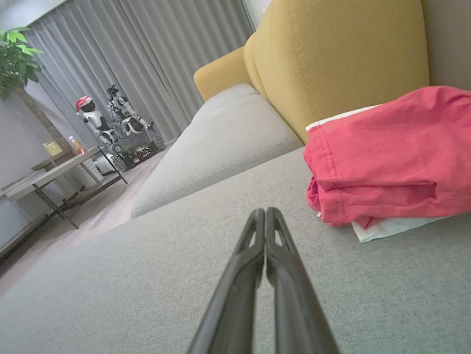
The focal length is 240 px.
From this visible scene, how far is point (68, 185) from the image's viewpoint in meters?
3.232

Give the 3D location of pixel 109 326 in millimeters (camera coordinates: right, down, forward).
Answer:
(-136, 161, 261)

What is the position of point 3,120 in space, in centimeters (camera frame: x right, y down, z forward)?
(-257.1, -62.5, 291.9)

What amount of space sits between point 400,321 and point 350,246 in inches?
2.77

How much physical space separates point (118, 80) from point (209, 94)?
1.590 meters

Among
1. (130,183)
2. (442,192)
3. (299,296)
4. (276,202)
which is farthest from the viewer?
(130,183)

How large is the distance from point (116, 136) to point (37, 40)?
1569 millimetres

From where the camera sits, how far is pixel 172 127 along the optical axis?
3.945 meters

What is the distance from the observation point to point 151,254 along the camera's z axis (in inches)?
13.55

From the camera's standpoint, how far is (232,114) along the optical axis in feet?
3.840

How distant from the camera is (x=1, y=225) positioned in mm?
2109

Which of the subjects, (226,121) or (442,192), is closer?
(442,192)

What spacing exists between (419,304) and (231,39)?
12.738ft

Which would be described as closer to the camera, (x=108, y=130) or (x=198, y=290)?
(x=198, y=290)

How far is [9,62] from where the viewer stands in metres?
2.819

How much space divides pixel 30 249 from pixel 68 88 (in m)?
2.474

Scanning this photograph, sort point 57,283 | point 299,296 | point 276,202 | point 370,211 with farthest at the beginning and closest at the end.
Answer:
point 57,283, point 276,202, point 370,211, point 299,296

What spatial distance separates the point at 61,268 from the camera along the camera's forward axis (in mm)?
472

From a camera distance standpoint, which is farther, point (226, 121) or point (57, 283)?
point (226, 121)

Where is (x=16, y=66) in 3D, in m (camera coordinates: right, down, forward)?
(-2.352, -1.183, 2.850)

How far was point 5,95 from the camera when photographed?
9.807 feet

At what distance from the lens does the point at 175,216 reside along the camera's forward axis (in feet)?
1.384

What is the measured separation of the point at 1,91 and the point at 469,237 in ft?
13.262
